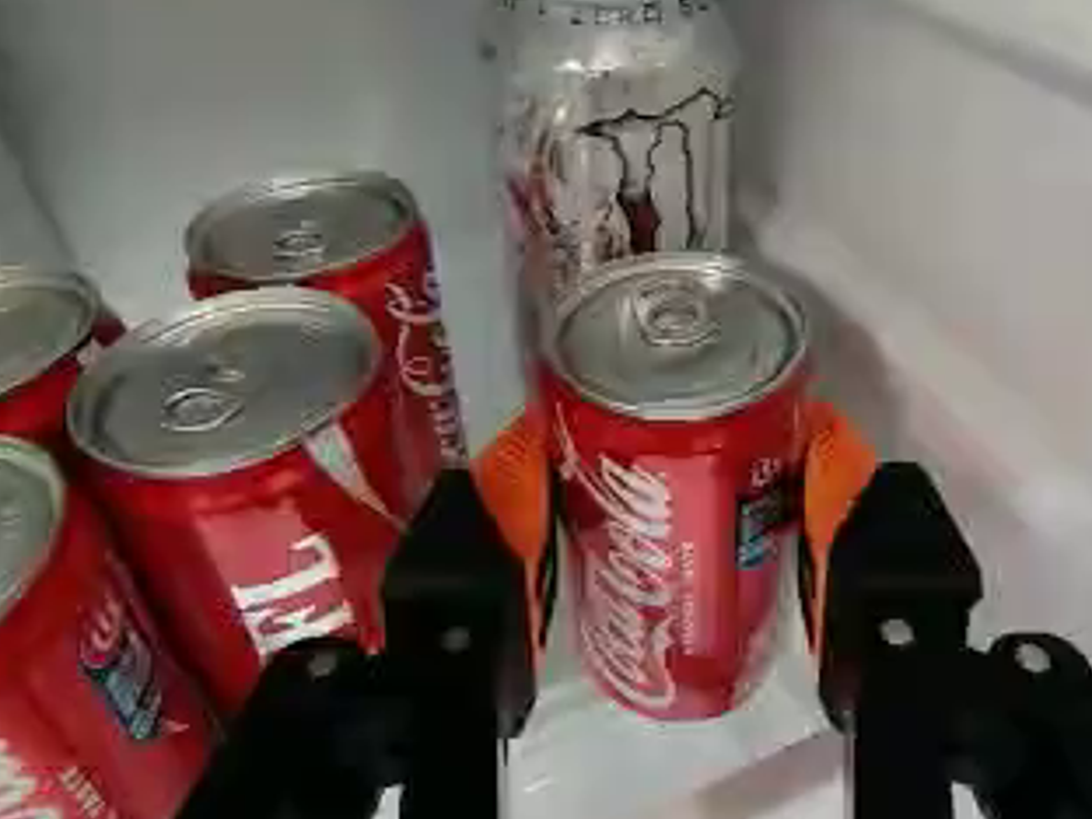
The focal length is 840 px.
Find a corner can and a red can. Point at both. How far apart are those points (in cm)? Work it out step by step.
Corner can: pixel (621, 141), depth ≈ 19.4 cm
Red can: pixel (645, 572), depth ≈ 15.6 cm
Difference across the image ≈ 8.8 cm
Depth difference = 19.4 - 15.6 = 3.8 cm
Distance = √(difference across the image² + depth difference²) = √(8.8² + 3.8²) = 9.6 cm
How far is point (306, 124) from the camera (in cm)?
32.9
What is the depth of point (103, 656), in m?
0.125
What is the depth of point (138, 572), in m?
0.138
